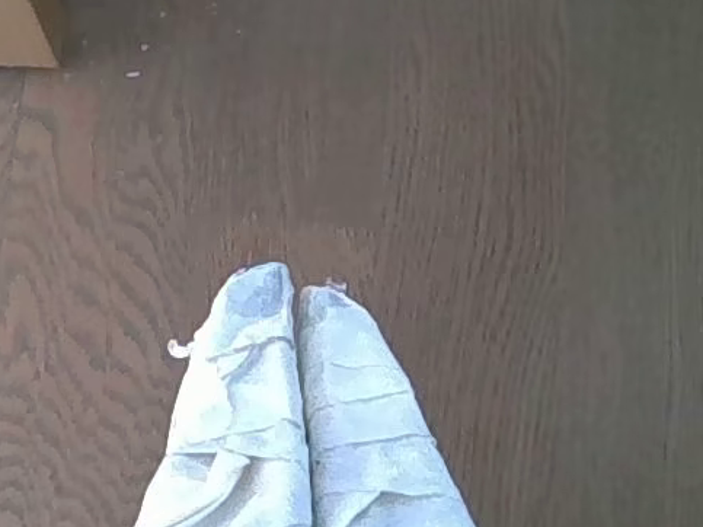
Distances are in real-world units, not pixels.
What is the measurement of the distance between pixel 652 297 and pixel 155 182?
35.3 centimetres

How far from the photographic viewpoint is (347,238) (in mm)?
679

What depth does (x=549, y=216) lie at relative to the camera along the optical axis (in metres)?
0.701

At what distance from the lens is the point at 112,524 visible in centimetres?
60.5

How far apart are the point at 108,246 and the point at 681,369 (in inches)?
15.75

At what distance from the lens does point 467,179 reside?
70.0 centimetres

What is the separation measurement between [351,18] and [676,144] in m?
0.246

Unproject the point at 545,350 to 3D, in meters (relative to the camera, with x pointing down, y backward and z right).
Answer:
(0.060, -0.675, 0.127)

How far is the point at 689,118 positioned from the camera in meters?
0.732

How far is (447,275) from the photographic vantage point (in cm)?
68.1

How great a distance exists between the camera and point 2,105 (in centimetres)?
67.3

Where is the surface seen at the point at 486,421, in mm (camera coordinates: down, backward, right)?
(107, -657, 88)

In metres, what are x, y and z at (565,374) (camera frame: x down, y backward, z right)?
(0.077, -0.672, 0.141)

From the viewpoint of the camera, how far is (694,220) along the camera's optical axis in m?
0.712

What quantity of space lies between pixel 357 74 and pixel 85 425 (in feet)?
1.042

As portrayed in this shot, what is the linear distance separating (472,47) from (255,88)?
0.160 metres

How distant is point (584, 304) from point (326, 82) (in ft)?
0.784

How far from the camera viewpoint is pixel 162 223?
0.665 meters
